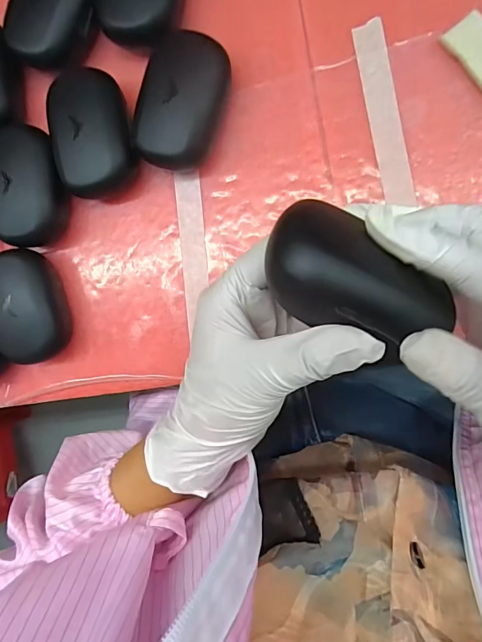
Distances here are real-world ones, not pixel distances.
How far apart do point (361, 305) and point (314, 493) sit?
0.351 feet

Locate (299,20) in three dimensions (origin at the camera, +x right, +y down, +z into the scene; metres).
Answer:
(0.040, -0.205, 0.277)

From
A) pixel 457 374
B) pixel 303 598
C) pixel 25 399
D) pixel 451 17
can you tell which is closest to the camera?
pixel 457 374

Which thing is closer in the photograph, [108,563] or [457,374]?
[457,374]

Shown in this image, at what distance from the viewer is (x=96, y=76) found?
0.281 meters

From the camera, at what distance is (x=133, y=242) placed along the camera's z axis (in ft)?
1.026

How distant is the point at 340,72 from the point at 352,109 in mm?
27

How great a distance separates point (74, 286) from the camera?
327 mm

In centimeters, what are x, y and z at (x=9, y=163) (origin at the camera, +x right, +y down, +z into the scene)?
(-16.7, -11.4, 29.2)

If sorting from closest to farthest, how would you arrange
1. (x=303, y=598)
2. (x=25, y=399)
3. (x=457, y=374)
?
(x=457, y=374)
(x=303, y=598)
(x=25, y=399)

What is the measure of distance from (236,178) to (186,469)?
0.199 m

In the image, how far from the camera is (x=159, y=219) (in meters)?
0.308

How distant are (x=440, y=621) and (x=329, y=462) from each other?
0.123 metres

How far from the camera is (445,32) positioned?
255 mm

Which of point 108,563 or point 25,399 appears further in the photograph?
point 25,399

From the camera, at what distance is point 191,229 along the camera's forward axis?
0.301 m

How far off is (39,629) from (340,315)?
0.548 ft

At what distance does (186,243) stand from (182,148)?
2.62 inches

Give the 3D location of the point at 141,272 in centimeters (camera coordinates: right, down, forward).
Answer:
(-7.6, -3.7, 31.2)

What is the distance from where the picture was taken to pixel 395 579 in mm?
176

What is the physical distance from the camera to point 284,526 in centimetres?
20.0

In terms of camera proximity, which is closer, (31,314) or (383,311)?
(383,311)

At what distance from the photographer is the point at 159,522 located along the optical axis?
0.205 meters
